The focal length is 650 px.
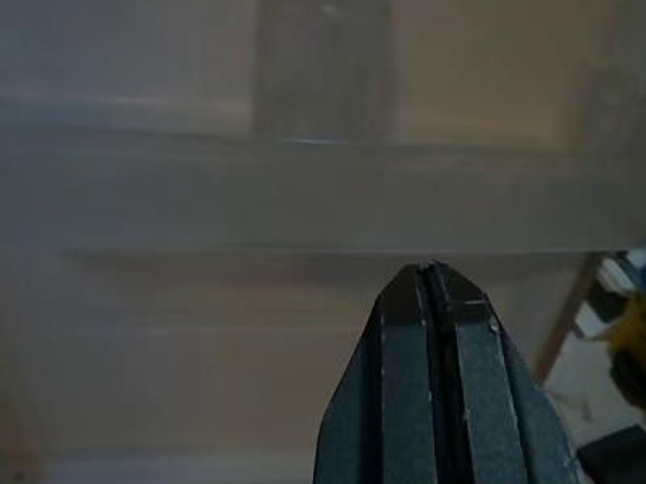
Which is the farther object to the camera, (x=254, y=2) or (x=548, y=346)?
(x=548, y=346)

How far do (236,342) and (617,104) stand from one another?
29.0 cm

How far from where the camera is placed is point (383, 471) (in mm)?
69

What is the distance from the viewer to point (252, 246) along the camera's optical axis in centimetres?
27.2

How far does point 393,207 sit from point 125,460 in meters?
0.368

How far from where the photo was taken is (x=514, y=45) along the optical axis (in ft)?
1.070

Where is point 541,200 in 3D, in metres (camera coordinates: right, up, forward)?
(0.096, 0.018, 0.276)

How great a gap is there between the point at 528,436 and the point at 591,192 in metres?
0.230

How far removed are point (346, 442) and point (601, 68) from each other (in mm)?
324

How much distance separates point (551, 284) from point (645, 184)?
142mm

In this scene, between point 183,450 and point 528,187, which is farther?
point 183,450

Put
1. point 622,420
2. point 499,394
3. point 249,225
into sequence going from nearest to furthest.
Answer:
point 499,394 → point 249,225 → point 622,420

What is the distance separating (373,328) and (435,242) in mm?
204

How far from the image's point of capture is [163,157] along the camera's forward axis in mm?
245

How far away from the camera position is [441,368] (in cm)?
7.9

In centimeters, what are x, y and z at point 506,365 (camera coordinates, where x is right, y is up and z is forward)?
(2.2, -1.5, 7.7)

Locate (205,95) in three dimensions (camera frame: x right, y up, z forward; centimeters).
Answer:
(-5.8, 7.3, 32.4)

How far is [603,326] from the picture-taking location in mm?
1121

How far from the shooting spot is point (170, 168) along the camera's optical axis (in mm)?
249

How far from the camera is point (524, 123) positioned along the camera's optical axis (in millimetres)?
353

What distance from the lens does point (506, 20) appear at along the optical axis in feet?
1.040

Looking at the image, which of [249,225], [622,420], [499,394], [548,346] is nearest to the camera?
[499,394]

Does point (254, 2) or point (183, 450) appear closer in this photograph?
point (254, 2)
